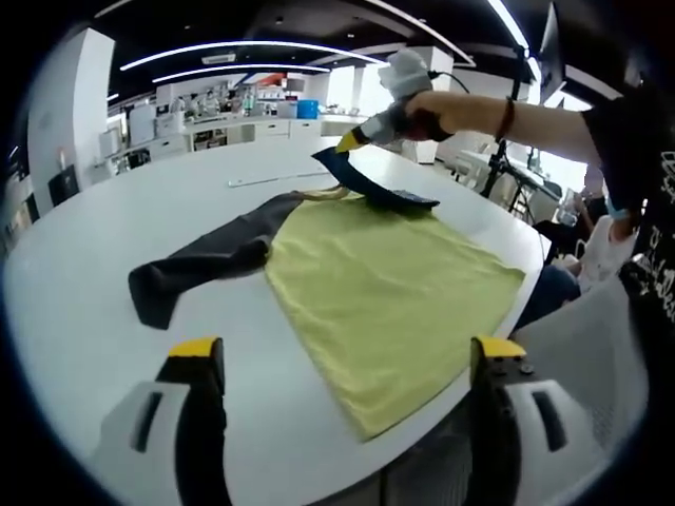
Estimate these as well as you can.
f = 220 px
I want to know how far the yellow template located at (390,295) is from the garment located at (211,258). Answer in centimetres.
Roughly 23.1 centimeters
I want to know how far the spot at (503,289) is from the spot at (352,99). Answer in centimetres.
Roughly 663.3 centimeters
I want to know how far the spot at (394,147) is from the spot at (516,280). Answer in centimetres.
Roughly 277.4 centimeters
I want to know how far the spot at (155,275) is from the spot at (481,230). Answer in centimetres.
Roughly 61.0 centimeters
